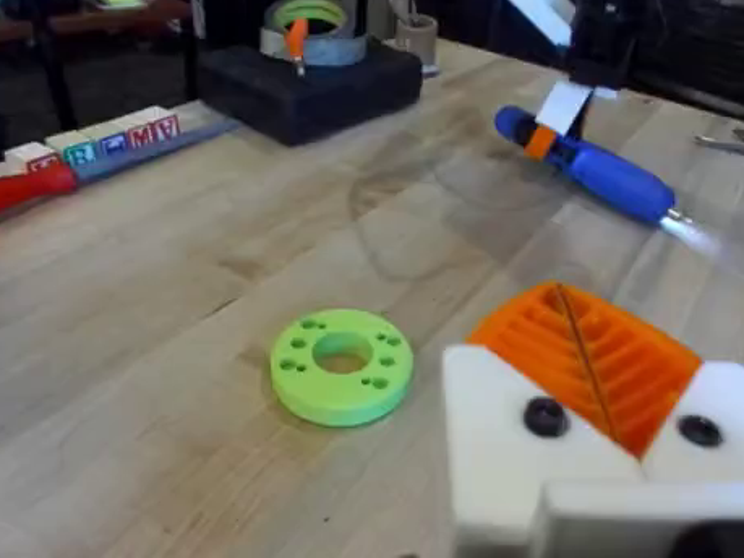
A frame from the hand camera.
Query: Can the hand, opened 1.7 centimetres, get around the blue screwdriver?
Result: no
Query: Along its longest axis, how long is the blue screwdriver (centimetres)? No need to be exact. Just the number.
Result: 22
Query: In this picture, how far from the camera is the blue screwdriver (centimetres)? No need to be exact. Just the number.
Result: 56
